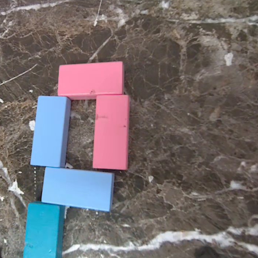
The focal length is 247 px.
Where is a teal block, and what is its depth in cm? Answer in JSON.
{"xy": [43, 243], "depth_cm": 20.8}
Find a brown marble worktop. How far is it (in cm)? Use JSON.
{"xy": [243, 91], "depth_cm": 21.0}
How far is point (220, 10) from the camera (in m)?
0.226
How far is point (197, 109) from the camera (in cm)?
21.5
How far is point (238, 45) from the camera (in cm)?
21.8
